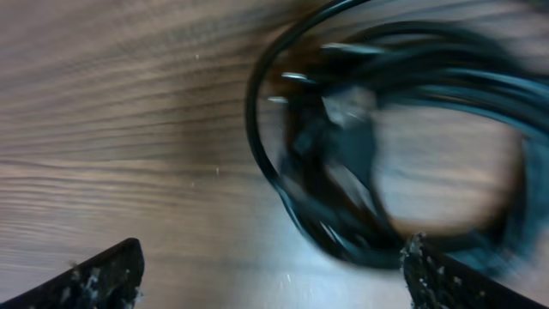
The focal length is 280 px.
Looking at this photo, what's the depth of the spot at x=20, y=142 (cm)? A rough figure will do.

16

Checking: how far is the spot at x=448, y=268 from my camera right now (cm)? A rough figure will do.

7

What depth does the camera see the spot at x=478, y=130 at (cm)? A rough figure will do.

11

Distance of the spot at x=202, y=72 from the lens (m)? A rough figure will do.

0.12

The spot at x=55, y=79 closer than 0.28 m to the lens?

yes

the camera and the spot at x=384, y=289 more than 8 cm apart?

yes

